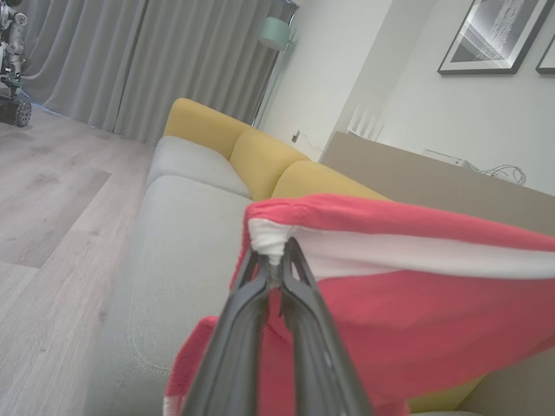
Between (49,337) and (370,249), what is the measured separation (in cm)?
95.0

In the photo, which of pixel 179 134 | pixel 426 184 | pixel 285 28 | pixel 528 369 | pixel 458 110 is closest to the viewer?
pixel 528 369

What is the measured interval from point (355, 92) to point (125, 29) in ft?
7.68

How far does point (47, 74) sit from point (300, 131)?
8.043 feet

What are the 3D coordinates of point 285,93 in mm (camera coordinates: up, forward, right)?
(1073, 2637, 78)

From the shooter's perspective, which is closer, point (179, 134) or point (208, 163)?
point (208, 163)

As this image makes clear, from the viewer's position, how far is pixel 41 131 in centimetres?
200.7

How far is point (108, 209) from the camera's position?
4.750 ft

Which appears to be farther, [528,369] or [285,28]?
[285,28]

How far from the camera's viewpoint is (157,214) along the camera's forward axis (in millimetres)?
903

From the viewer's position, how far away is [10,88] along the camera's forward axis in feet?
5.85

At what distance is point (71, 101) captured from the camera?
2630 millimetres

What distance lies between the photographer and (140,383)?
438 mm

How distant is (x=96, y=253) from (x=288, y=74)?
7.684ft

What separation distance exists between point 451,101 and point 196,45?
2.52 meters

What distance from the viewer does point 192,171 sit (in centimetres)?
147.0

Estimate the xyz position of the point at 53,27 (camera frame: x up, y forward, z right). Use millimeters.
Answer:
(1647, 2390, -2039)

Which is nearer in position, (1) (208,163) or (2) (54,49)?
(1) (208,163)

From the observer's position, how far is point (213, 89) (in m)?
3.04

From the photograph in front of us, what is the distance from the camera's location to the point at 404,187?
1.17 metres

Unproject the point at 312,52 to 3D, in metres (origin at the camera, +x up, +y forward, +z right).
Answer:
(1.322, 2.364, 0.296)

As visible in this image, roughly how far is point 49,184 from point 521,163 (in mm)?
2108

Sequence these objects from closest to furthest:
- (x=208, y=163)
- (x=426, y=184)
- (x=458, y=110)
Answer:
(x=426, y=184), (x=458, y=110), (x=208, y=163)
